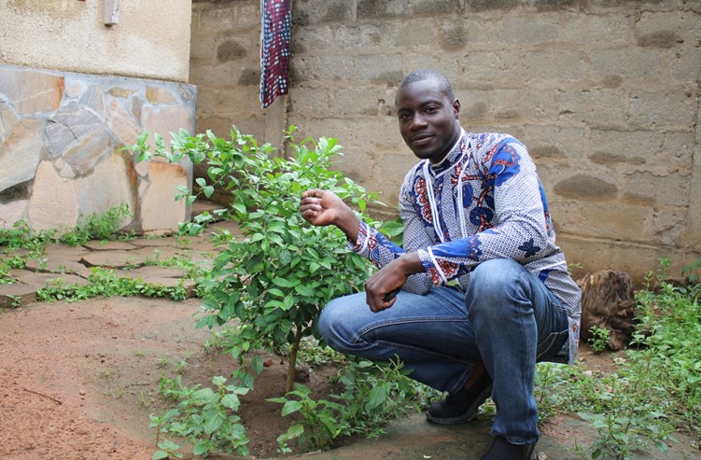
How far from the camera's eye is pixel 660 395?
2.88 meters

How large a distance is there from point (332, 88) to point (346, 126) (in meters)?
0.39

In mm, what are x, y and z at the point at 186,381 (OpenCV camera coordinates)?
(-694, 639, 2881)

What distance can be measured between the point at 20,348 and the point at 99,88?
265 centimetres

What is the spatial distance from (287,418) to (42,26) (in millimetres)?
3434

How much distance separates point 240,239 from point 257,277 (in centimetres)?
257

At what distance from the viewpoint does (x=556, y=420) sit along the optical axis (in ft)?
8.73

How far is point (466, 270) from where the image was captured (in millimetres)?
2219

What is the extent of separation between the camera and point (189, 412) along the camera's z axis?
2389mm

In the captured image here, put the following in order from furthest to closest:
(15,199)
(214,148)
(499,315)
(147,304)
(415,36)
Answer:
1. (415,36)
2. (15,199)
3. (147,304)
4. (214,148)
5. (499,315)

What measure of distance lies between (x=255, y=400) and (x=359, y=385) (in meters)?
0.54

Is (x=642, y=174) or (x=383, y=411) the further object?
(x=642, y=174)

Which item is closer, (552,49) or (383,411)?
(383,411)

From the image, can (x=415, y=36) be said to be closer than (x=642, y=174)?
No

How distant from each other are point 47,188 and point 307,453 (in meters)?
3.41

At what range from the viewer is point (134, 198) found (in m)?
5.32

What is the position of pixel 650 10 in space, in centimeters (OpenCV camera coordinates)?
(200, -146, 454)

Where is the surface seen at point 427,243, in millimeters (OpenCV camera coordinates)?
(292, 53, 2568)

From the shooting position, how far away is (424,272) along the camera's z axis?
7.70 ft

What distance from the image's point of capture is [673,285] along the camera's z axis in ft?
14.8

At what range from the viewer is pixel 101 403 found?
2.56 meters

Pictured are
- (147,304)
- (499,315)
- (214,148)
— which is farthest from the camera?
(147,304)

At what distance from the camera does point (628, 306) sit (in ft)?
13.2
